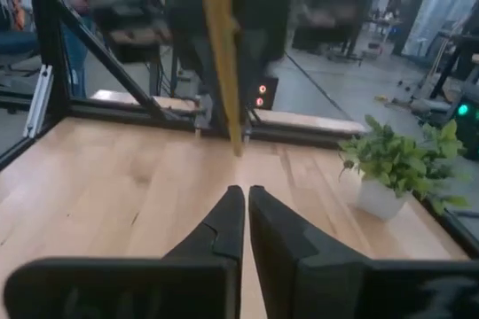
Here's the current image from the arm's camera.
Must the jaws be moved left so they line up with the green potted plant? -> No.
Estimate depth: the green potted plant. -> 0.386 metres.
